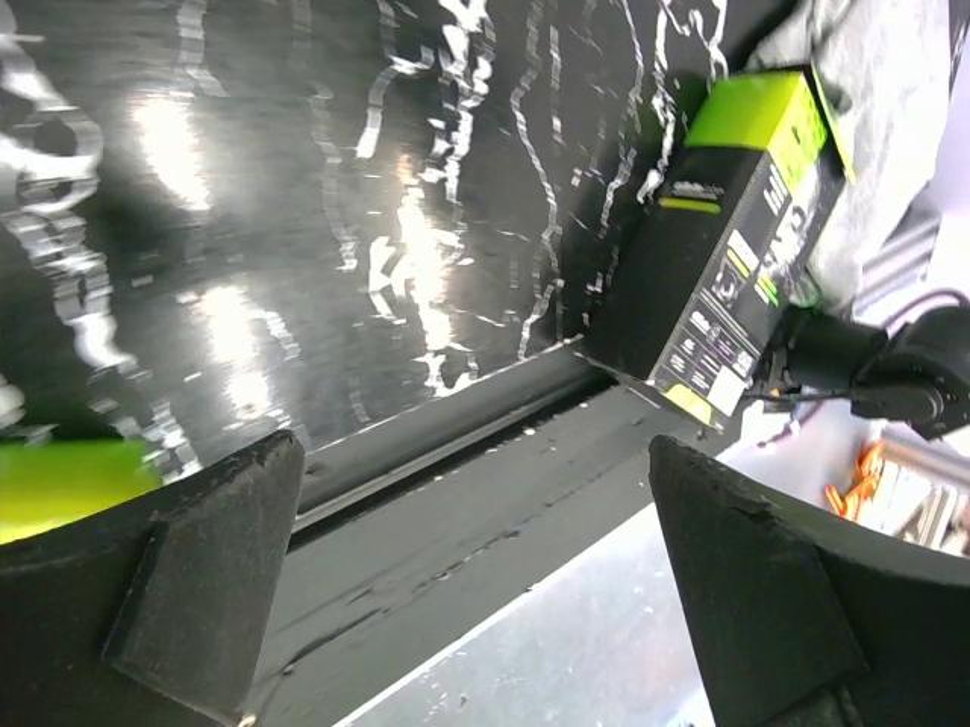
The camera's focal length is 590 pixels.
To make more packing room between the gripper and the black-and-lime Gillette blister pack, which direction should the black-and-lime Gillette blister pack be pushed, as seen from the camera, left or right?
right
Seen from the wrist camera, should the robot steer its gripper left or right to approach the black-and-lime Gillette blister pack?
right
